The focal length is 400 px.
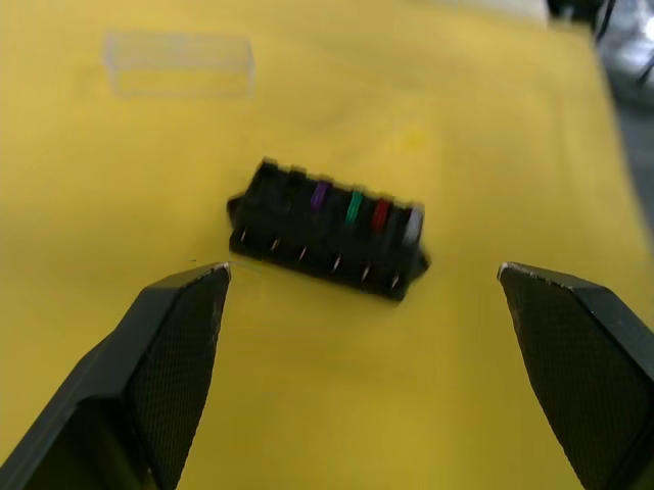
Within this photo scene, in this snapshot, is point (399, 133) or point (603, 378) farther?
point (399, 133)

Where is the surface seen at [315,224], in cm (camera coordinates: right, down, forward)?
(-0.5, -0.8, 17.6)

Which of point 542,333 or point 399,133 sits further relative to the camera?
point 399,133

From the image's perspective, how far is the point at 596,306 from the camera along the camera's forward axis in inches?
2.74

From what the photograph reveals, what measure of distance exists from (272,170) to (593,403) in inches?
5.88

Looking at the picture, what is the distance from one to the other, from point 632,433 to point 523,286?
37 mm

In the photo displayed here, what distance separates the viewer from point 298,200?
0.18 metres

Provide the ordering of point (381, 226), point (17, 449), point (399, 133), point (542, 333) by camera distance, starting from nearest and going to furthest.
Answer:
point (17, 449), point (542, 333), point (381, 226), point (399, 133)

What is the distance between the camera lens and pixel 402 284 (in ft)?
0.58

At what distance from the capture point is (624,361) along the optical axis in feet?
0.20

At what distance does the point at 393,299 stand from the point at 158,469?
13.4 cm

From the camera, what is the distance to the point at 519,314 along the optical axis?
0.09m

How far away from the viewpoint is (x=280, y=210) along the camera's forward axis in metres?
0.18

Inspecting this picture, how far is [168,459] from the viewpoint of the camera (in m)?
0.07

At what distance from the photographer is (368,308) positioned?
0.19 meters

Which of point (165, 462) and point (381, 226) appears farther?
point (381, 226)

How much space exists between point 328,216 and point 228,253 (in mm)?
52

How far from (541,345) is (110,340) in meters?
0.08

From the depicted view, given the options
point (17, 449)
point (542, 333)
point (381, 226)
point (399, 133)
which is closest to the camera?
point (17, 449)

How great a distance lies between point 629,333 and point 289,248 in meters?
0.13

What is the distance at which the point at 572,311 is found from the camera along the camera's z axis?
0.07 m

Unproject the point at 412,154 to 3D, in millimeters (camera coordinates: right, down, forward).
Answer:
(54, -56, 259)

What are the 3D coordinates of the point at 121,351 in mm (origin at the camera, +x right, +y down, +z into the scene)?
(-31, 17, 61)
